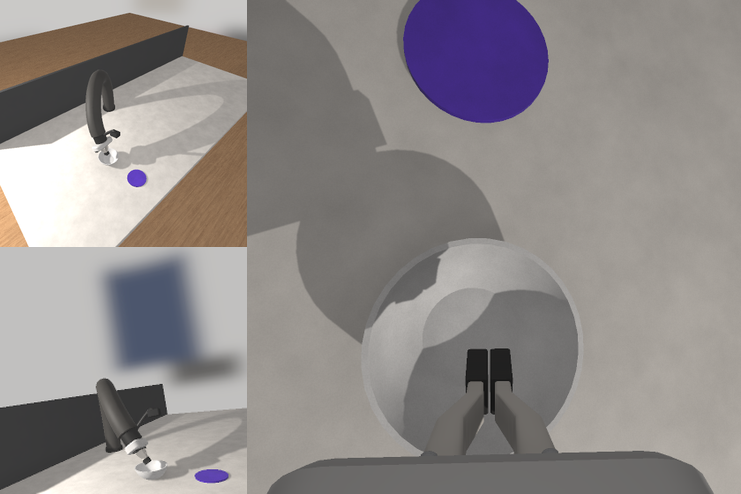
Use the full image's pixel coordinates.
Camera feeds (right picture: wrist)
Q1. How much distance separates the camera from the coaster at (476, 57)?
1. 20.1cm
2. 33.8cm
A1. 1

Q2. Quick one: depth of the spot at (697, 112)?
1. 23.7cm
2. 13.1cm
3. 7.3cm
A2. 1

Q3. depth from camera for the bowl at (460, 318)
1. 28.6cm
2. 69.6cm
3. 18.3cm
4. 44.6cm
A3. 3

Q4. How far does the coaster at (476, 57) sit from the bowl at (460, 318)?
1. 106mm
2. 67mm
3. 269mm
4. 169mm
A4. 4

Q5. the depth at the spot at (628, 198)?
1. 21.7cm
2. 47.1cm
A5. 1

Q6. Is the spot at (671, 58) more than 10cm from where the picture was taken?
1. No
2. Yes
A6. 2

